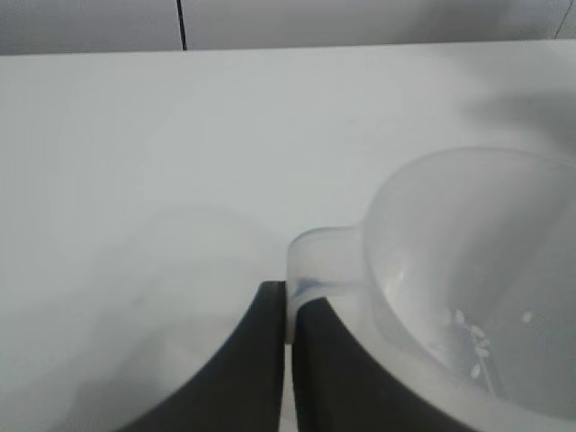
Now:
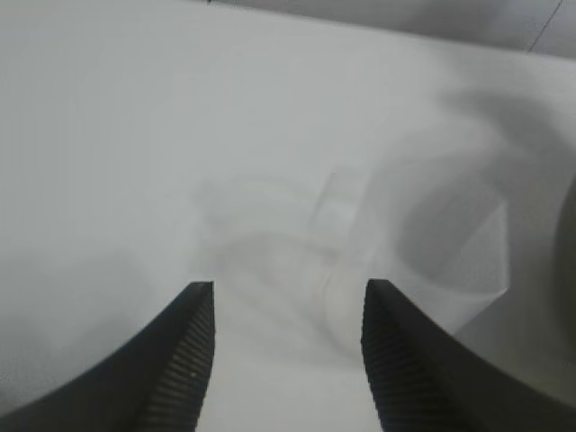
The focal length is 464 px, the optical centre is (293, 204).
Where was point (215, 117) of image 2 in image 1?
[192, 192]
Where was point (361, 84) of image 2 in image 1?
[364, 116]
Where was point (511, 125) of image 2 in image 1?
[556, 137]
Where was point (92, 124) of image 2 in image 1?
[43, 229]
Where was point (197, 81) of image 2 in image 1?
[168, 149]
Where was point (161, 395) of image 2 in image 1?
on the gripper
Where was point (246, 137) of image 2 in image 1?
[230, 212]
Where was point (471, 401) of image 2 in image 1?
on the gripper
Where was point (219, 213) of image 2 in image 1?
[202, 328]
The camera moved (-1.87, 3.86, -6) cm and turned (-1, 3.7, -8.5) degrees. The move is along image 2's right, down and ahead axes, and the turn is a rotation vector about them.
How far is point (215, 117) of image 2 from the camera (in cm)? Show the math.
In image 1: (192, 192)
Lens distortion: small
Corrected for the turn = (192, 192) rotated by (1, -3.7, 8.5) degrees = (164, 166)
Parallax in x = 164 - 215 = -51 px
Pixels from centre = 164 - 293 = -129 px
Depth = (focal length * move right - pixels from centre * move ahead) / parallax = (464 * (-1.87) - (-129) * (-6)) / (-51) = (-867.68 - 774) / (-51) = -1641.68 / (-51) = 32.2 cm
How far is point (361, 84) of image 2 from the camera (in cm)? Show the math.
In image 1: (364, 116)
Lens distortion: small
Corrected for the turn = (364, 116) rotated by (1, -3.7, 8.5) degrees = (347, 118)
Parallax in y = 118 - 84 = 34 px
Pixels from centre = 118 - 204 = -86 px
Depth = (focal length * move down - pixels from centre * move ahead) / parallax = (464 * 3.86 - (-86) * (-6)) / 34 = (1791.04 - 516) / 34 = 1275.04 / 34 = 37.5 cm
